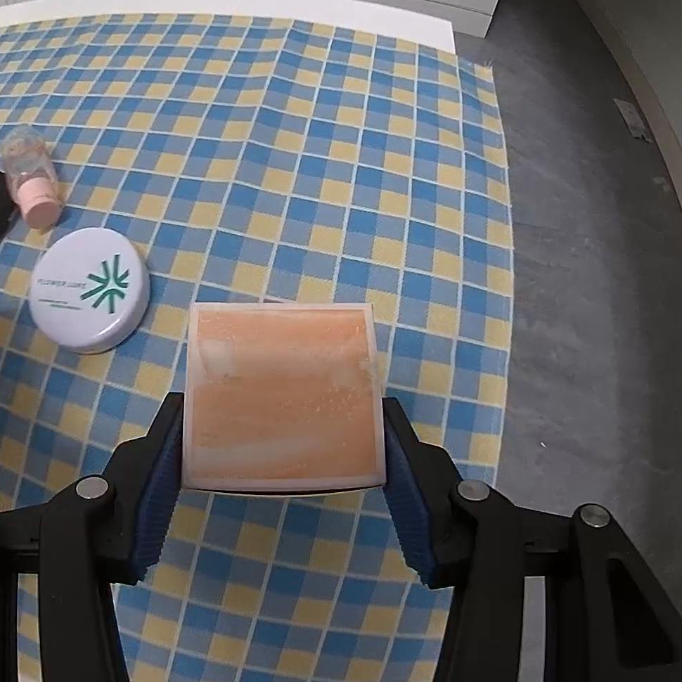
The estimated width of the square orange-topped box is 4.9 cm.
